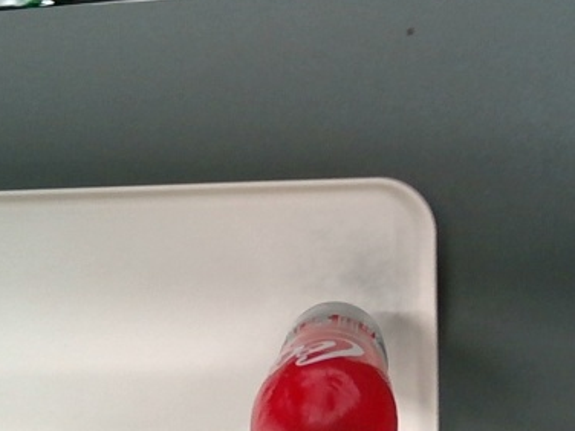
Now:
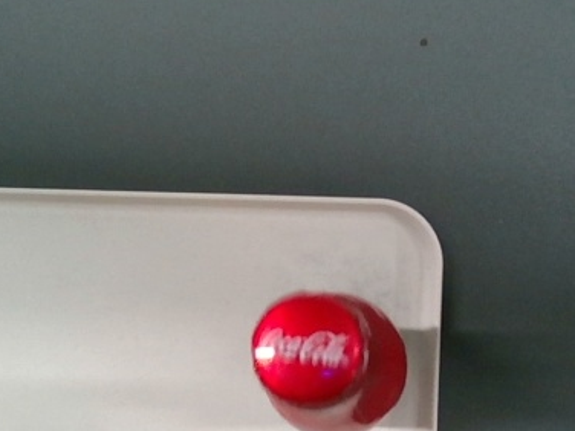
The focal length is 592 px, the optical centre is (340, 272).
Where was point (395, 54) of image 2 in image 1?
[384, 44]
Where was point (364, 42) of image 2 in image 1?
[355, 35]
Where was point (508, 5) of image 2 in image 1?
out of view
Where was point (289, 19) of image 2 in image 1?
[287, 19]
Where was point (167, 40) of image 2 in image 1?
[179, 46]
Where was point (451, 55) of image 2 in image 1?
[436, 42]
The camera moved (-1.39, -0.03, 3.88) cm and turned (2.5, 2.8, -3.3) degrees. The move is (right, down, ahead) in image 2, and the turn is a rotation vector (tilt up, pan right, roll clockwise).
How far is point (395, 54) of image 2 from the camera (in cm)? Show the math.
In image 1: (384, 44)
Lens distortion: small
Corrected for the turn = (384, 44) rotated by (-2.5, -2.8, 3.3) degrees = (367, 76)
Shift in x = 367 - 395 = -28 px
Pixels from centre = 367 - 340 = 27 px
Depth = (focal length · move right - pixels from centre · move ahead) / shift = (592 · (-1.39) - 27 · 3.88) / (-28) = (-822.88 - 104.76) / (-28) = -927.64 / (-28) = 33.1 cm
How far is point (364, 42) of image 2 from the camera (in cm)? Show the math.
In image 1: (355, 35)
Lens distortion: small
Corrected for the turn = (355, 35) rotated by (-2.5, -2.8, 3.3) degrees = (339, 65)
Shift in x = 339 - 364 = -25 px
Pixels from centre = 339 - 340 = -1 px
Depth = (focal length · move right - pixels from centre · move ahead) / shift = (592 · (-1.39) - (-1) · 3.88) / (-25) = (-822.88 - (-3.88)) / (-25) = -819 / (-25) = 32.8 cm
